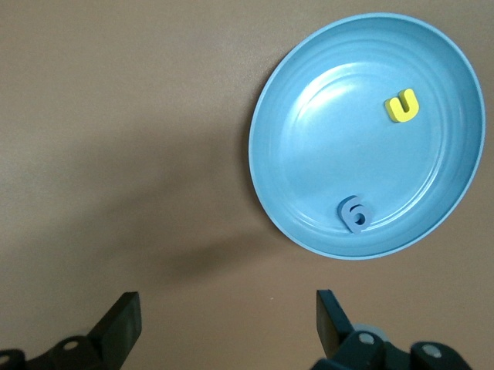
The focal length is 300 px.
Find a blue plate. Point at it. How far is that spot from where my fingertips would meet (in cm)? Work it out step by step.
Where the fingertips would meet: at (229, 294), depth ≈ 16.4 cm
Blue plate: at (324, 154), depth ≈ 25.9 cm
Forward = object depth - fingertip depth = 25.9 - 16.4 = 9.5 cm
Right of the fingertips ≈ 7.7 cm
Down from the fingertips ≈ -8.7 cm
Distance = sqrt(forward^2 + right^2 + down^2) = sqrt(9.5^2 + 7.7^2 + (-8.7)^2) = 15.0 cm
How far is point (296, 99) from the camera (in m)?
0.243
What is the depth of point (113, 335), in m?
0.119
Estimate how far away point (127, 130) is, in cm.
24.2
